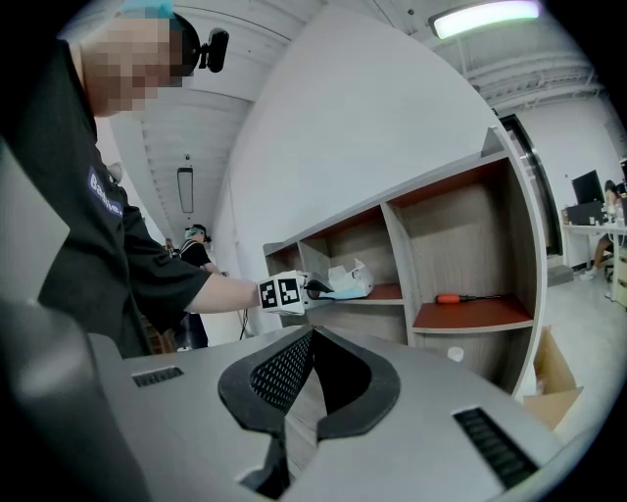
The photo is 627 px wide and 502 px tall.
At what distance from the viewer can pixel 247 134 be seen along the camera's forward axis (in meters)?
1.118

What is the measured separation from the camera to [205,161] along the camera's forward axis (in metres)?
1.541

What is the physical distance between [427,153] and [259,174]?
102.2 centimetres

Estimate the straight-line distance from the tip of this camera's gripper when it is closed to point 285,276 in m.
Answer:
0.192

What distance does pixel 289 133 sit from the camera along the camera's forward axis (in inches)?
26.48

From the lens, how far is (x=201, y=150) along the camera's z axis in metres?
1.363

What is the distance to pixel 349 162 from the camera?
458mm

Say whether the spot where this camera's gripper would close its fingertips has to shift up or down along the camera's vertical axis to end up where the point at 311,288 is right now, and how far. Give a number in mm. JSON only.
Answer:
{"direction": "down", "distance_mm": 42}

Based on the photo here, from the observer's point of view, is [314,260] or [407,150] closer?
[407,150]

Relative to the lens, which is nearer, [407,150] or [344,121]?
[407,150]

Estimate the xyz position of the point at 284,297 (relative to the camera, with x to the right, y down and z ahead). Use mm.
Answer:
(-57, 89, 270)

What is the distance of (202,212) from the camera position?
2.594m

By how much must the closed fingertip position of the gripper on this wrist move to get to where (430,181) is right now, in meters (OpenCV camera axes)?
(0.214, -0.176, 0.104)

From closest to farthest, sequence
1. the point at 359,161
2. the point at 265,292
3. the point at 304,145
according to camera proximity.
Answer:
the point at 265,292 < the point at 359,161 < the point at 304,145

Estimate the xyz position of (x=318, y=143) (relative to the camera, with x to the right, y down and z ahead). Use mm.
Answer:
(18, -448, 541)

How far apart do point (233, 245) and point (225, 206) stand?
61.8 centimetres

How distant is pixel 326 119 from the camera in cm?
49.0

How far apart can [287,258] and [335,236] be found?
344 millimetres

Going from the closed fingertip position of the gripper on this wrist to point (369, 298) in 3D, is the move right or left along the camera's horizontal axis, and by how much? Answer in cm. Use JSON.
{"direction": "right", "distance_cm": 14.3}

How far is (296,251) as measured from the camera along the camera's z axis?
2.419ft

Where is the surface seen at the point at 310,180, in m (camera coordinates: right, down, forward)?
(-0.020, -0.303, 0.607)

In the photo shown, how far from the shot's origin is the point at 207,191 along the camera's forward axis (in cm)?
210.2

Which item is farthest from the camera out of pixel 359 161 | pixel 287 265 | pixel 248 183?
pixel 248 183

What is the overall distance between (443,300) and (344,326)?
15.47 inches

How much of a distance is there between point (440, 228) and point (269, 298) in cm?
42.2

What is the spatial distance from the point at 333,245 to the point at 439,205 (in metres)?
0.369

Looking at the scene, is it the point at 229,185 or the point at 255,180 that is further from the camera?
the point at 229,185
